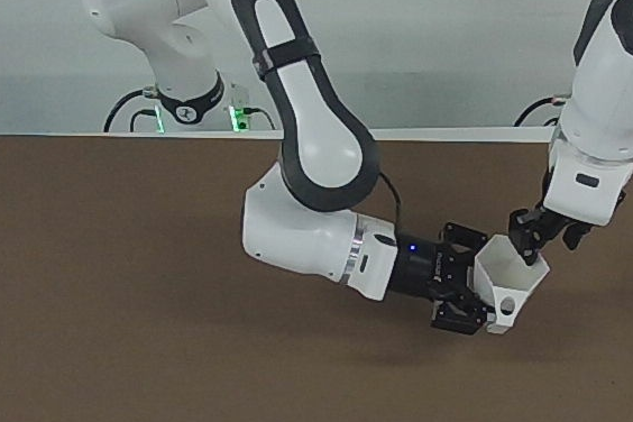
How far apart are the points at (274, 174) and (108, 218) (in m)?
0.47
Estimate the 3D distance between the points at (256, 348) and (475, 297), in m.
0.34
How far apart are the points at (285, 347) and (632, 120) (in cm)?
59.0
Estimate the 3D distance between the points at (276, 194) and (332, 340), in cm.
28.6
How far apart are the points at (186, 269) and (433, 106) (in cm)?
112.3
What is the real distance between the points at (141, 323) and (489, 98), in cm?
127.8
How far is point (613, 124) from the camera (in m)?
0.60
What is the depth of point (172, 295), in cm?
104.2
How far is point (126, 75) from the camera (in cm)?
186.2
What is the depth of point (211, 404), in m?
0.94
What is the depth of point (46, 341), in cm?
99.1
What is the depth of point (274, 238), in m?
0.78
